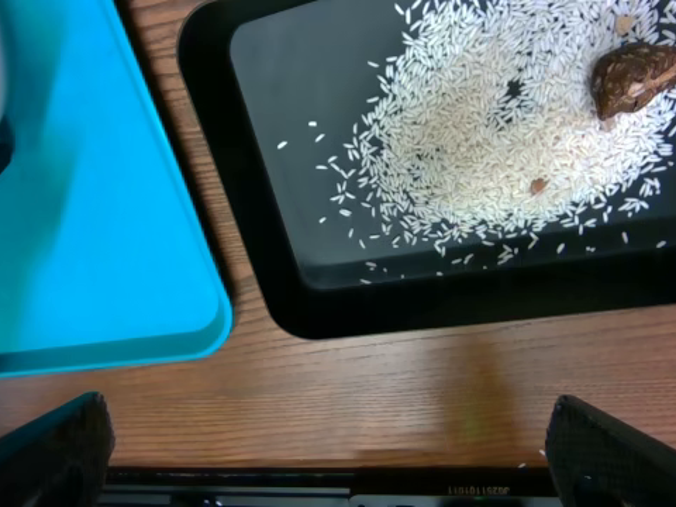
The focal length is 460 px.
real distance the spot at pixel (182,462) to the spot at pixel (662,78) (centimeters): 45.0
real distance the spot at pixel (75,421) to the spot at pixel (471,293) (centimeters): 23.4
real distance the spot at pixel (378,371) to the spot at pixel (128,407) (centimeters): 22.7
